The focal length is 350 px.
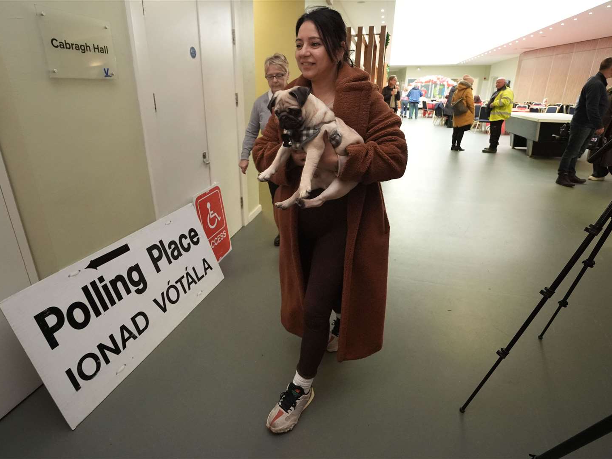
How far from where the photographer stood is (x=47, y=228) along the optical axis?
5.09 ft

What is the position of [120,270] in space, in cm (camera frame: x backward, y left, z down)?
(-180, 95, 21)

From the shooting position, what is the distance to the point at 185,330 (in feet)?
6.72

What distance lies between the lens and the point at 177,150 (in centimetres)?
238

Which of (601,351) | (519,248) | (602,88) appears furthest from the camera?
(602,88)

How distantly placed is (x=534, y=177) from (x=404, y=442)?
5.58 m

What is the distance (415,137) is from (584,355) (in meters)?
9.60

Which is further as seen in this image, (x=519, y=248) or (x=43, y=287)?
(x=519, y=248)

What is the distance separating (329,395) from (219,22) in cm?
278

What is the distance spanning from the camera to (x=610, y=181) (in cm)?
516

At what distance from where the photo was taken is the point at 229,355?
6.07ft

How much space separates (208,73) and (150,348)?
2.01 meters

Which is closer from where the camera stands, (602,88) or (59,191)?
(59,191)

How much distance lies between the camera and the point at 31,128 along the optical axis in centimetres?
144

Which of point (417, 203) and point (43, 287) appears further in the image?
point (417, 203)

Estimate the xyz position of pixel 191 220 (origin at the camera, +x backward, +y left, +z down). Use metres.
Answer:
(-2.37, 0.78, -0.06)

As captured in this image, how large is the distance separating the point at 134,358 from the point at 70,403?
0.35 metres

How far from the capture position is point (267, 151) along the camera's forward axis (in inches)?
49.5

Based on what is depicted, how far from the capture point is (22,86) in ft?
4.57

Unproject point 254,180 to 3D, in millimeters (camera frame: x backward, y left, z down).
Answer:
(-3972, 584, -557)

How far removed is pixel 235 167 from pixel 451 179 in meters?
3.65

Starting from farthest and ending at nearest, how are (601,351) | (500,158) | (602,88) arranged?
(500,158) > (602,88) > (601,351)

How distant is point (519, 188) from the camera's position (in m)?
4.98
